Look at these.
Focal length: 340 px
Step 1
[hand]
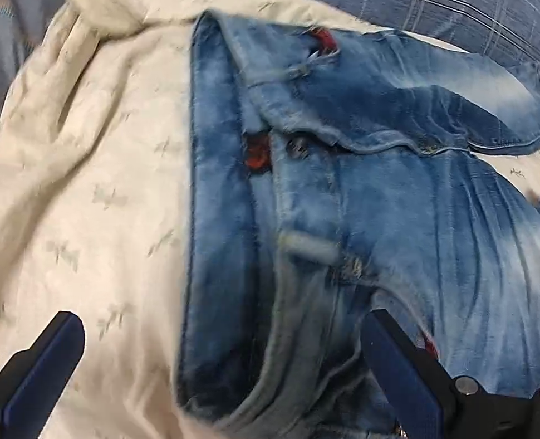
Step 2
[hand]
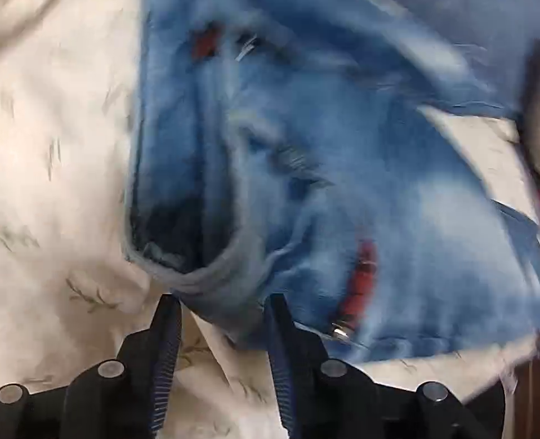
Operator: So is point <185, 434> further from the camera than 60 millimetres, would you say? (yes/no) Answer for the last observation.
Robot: yes
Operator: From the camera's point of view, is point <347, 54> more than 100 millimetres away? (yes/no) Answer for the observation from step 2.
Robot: yes
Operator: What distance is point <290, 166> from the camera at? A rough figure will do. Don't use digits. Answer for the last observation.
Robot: one hundred seventy-eight millimetres
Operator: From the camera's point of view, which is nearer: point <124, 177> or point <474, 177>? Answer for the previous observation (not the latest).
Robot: point <124, 177>
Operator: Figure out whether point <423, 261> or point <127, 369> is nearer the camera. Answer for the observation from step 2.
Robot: point <127, 369>
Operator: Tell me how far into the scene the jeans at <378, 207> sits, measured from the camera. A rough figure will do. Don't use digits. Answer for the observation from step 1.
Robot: two hundred ten millimetres
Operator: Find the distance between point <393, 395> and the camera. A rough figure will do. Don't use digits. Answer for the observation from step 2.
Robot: seventy-five millimetres
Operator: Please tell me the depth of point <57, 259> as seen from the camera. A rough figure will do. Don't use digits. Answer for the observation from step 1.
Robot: one hundred sixty-nine millimetres
